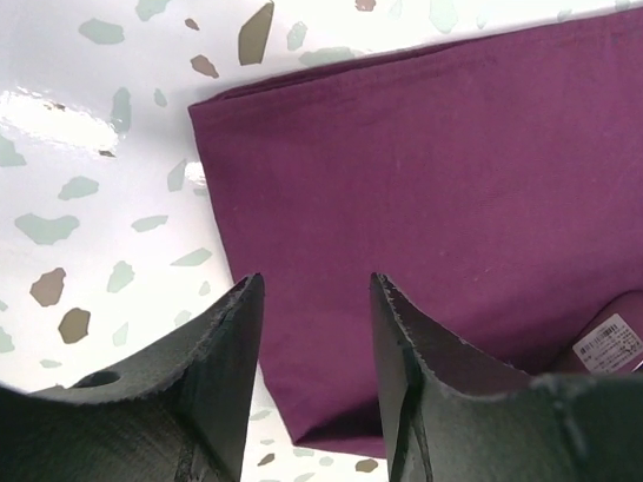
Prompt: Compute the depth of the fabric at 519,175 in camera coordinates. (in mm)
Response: 238 millimetres.

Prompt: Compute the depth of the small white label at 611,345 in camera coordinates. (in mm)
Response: 301 millimetres.

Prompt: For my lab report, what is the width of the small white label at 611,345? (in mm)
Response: 38 millimetres.

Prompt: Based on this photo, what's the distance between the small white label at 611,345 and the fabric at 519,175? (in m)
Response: 0.153 metres.

